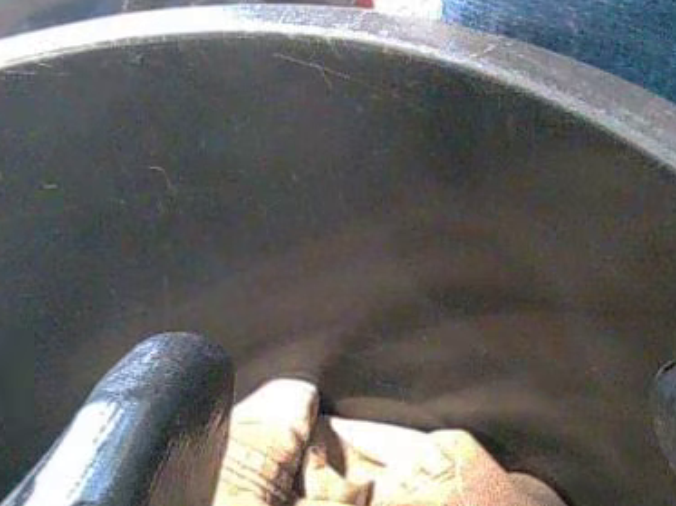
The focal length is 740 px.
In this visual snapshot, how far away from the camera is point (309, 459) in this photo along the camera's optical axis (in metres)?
0.228

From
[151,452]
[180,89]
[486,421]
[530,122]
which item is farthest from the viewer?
[486,421]

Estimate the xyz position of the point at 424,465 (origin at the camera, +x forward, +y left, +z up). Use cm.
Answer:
(22.0, -2.6, -6.4)

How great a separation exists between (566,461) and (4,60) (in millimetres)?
167

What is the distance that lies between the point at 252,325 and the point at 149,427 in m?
0.151

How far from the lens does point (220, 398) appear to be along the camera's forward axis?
9.4 cm

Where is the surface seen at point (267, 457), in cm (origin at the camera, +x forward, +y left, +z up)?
(21.9, 2.1, -6.1)

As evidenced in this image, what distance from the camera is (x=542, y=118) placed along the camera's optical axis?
11.3cm

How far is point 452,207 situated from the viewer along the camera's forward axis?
0.151 metres

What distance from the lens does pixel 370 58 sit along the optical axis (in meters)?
0.130

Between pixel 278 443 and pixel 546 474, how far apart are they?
8.0cm

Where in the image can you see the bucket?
(22, 193)

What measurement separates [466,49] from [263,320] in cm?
12.3

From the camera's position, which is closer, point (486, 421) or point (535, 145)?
point (535, 145)

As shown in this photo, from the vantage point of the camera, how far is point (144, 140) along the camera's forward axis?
0.167 meters

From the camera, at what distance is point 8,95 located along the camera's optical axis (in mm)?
157

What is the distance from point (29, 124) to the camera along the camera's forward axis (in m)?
0.164

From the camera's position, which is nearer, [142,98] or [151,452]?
[151,452]
